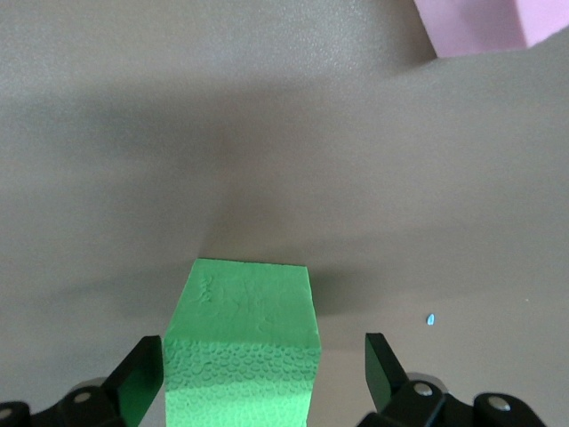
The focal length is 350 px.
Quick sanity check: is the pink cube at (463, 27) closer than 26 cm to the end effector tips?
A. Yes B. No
A
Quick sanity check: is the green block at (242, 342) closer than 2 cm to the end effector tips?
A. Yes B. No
B
